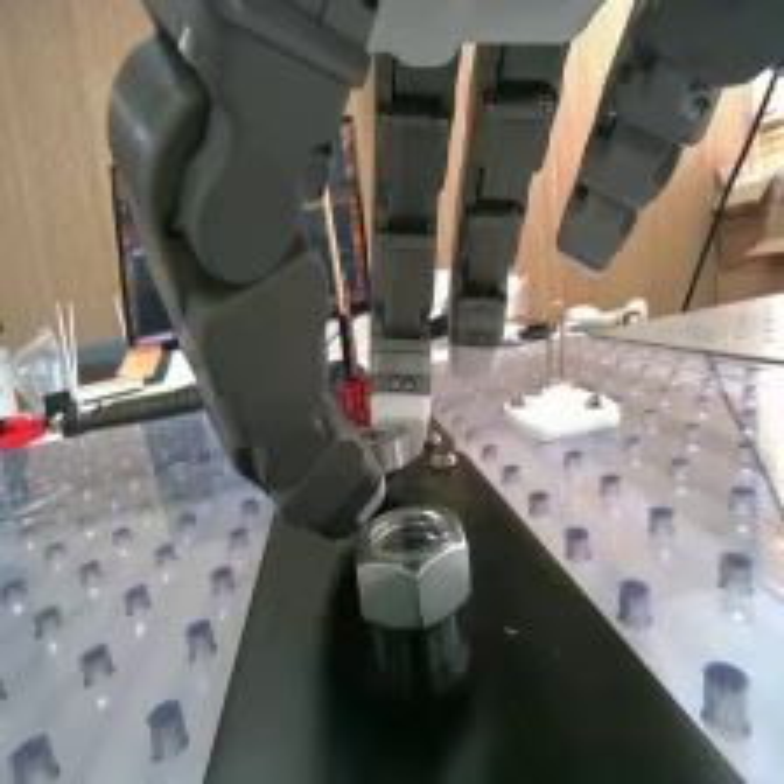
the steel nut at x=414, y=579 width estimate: 2 centimetres
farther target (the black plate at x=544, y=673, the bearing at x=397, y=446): the bearing
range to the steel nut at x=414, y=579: 7 centimetres
